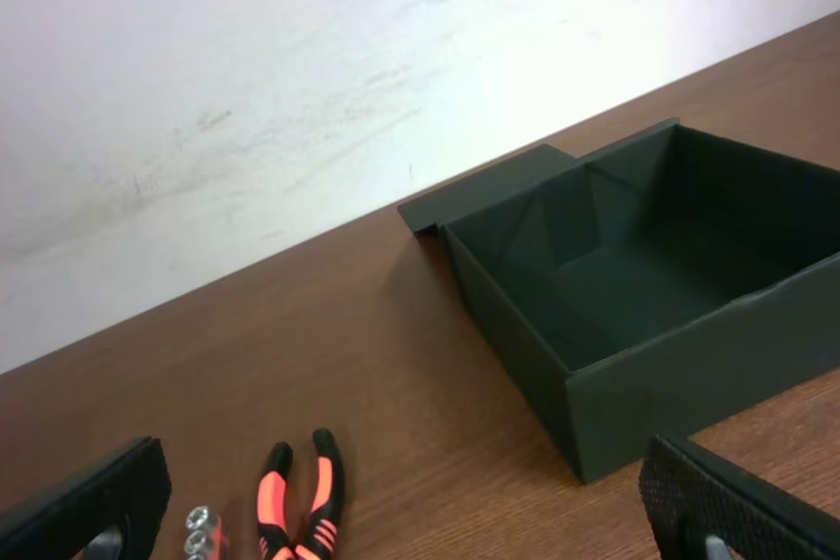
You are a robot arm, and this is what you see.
Prompt: Robot, how far forward along the approach axis is the orange-handled pliers from your fingertips?
A. 0.27 metres
B. 0.13 metres
C. 0.06 metres
D. 0.03 metres
Response: B

Prompt: Operator question: how far should I jog the arm left/right and up/down to center on the orange-handled pliers?
A. 0.08 metres right, 0.17 metres down
B. 0.08 metres left, 0.17 metres up
C. 0.08 metres right, 0.17 metres up
D. 0.08 metres left, 0.17 metres down
Response: D

